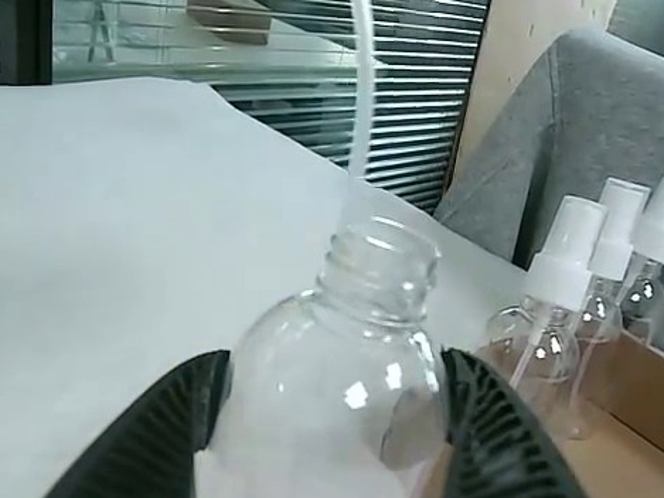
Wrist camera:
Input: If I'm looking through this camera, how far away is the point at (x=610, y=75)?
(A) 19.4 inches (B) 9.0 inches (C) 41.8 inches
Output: (A)
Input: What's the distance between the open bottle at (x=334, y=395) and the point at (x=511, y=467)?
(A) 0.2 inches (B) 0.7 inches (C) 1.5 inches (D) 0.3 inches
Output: (C)
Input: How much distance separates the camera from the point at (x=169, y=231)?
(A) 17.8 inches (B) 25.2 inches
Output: (A)
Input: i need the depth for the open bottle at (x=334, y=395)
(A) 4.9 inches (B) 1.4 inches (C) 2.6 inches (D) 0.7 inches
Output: (A)
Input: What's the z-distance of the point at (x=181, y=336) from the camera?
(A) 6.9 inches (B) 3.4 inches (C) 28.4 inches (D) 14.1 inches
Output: (D)
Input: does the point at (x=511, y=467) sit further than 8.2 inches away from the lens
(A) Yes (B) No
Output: (B)
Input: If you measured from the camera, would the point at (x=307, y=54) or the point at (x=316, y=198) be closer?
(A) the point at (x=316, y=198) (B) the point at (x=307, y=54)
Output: (A)
